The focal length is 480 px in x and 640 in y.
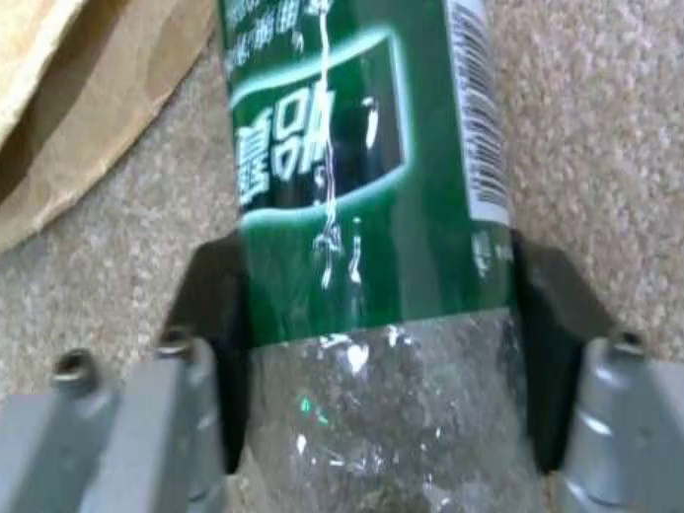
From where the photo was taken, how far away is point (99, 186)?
148 mm

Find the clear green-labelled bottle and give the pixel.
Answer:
(357, 116)

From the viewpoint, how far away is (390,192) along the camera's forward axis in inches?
3.29

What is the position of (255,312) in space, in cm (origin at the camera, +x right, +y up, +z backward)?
(-1.7, -0.8, -9.5)

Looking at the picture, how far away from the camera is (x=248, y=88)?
0.092 m

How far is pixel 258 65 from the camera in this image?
9.0 cm

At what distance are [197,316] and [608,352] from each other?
0.072 metres

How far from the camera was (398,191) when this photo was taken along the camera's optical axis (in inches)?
3.30

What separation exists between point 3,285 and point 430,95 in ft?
0.468

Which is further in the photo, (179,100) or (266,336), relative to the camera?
(179,100)

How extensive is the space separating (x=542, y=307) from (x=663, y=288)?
52mm

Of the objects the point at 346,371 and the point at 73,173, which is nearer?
the point at 346,371

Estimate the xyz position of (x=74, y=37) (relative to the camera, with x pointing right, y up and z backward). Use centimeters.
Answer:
(-7.0, 4.3, -12.3)

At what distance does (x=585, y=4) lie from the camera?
0.132 metres

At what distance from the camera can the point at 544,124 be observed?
0.131 metres

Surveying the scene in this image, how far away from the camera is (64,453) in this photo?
0.234ft

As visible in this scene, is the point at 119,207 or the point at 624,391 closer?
the point at 624,391
